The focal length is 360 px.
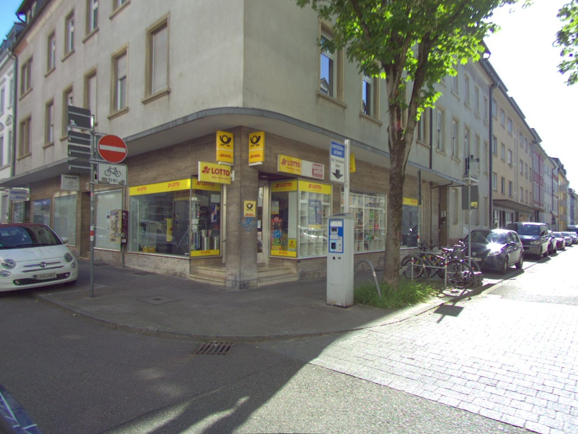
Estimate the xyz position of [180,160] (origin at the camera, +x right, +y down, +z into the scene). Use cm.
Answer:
(-291, -146, 958)

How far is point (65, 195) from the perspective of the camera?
15540 millimetres

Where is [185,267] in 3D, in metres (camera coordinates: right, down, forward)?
(-2.67, 1.28, 9.29)

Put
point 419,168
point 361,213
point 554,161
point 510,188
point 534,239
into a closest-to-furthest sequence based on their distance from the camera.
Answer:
1. point 361,213
2. point 419,168
3. point 534,239
4. point 510,188
5. point 554,161

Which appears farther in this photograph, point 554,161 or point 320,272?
point 554,161

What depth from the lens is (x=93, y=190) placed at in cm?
1340

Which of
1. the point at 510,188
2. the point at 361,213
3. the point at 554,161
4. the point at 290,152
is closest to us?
the point at 290,152

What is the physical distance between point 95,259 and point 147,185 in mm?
4568

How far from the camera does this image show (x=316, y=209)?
10120mm

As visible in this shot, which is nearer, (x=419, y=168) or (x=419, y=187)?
(x=419, y=168)

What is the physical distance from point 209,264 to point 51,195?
11.6 meters

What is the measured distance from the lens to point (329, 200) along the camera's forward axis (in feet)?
34.9

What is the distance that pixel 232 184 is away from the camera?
10.0 metres

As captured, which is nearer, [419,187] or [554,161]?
[419,187]

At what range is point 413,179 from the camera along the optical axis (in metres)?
15.3

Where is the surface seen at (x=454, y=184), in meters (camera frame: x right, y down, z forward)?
(8.60, -1.64, 18.85)

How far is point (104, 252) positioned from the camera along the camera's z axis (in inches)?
500

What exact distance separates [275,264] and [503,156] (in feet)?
93.5

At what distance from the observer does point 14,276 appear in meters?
7.27

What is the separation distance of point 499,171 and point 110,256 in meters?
28.4

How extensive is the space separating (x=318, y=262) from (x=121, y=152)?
5652 millimetres

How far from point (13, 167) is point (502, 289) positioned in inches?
1008

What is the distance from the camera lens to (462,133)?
20908 mm
